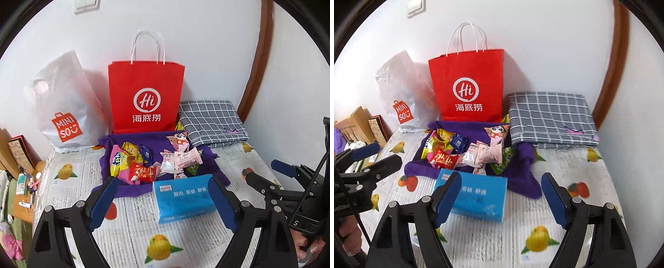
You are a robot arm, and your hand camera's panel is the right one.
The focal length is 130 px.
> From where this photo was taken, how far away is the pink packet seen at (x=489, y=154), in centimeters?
29.6 centimeters
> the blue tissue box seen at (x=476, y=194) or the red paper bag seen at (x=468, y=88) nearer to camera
The blue tissue box
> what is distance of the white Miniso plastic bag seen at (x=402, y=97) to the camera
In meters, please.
0.315 meters
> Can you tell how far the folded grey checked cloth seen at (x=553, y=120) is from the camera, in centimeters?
42.0 centimeters
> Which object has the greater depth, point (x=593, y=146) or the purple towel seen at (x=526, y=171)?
Point (x=593, y=146)
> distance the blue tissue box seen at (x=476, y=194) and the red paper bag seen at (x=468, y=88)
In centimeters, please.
29.5 centimeters
